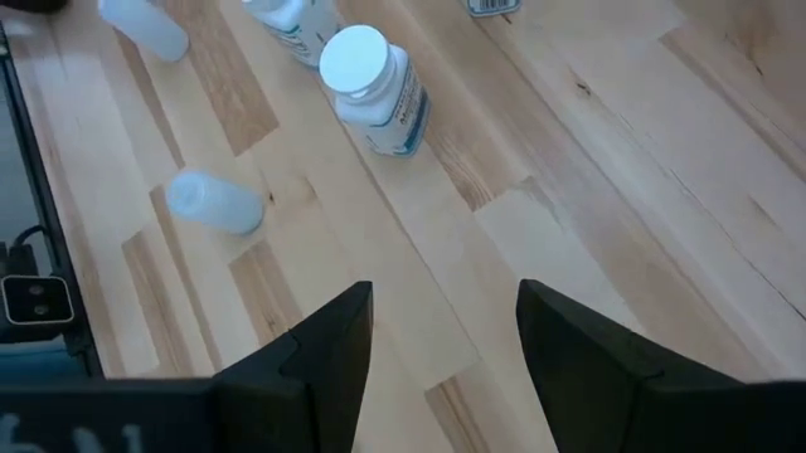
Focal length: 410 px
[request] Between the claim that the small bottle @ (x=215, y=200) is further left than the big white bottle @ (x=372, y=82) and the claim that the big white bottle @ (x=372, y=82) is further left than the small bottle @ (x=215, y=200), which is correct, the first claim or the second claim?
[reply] The first claim
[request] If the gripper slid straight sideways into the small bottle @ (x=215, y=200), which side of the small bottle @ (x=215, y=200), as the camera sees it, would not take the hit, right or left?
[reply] Left
